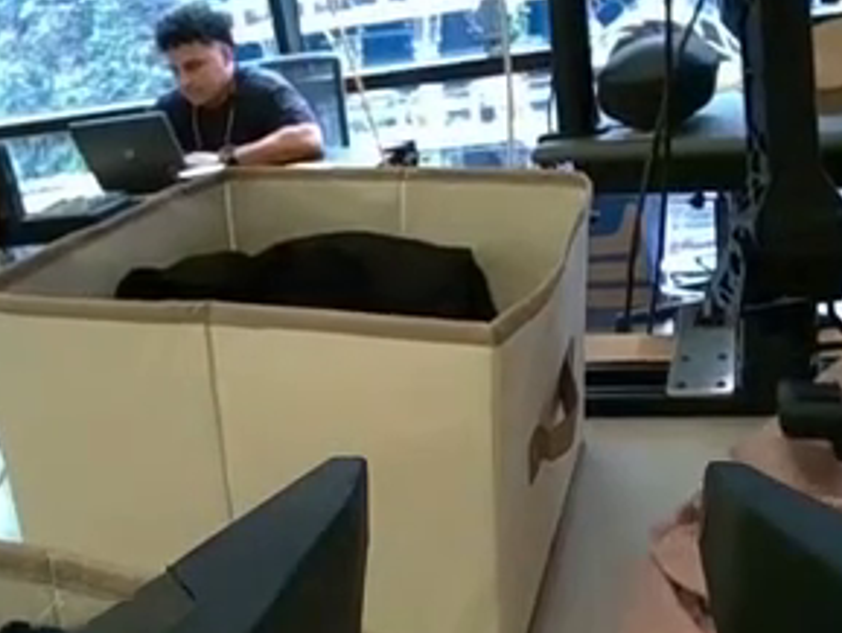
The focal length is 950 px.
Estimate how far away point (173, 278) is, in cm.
61.0
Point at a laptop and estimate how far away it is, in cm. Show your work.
Position in the image: (126, 144)
Endpoints: (84, 162), (179, 146)
Apparent size = sqrt((179 - 84)^2 + (162 - 146)^2) = 96 px
Real size ≈ 27.6 cm
Distance = focal length * real size / apparent size = 950 * 27.6 / 96 = 273.1 cm
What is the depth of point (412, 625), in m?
0.48
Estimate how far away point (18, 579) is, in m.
0.27
